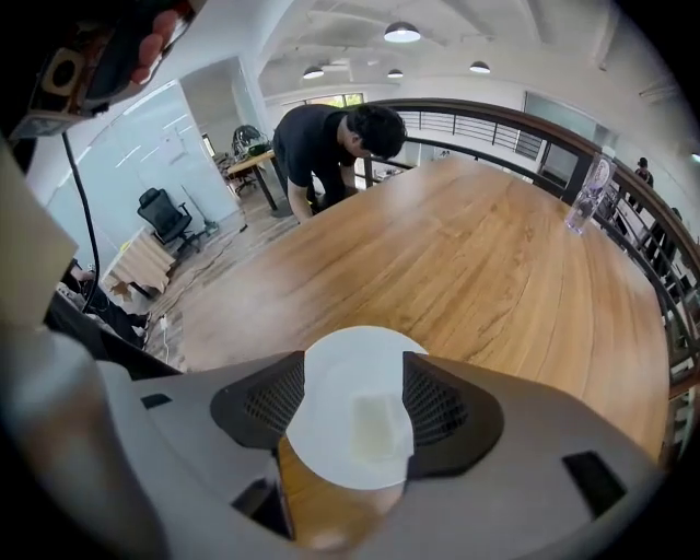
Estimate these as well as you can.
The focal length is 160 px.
Which one is closer to the lens, pixel (240, 146) or pixel (232, 276), in this image?
pixel (232, 276)
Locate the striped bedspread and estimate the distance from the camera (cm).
not found
Find a plate and give the pixel.
(328, 366)
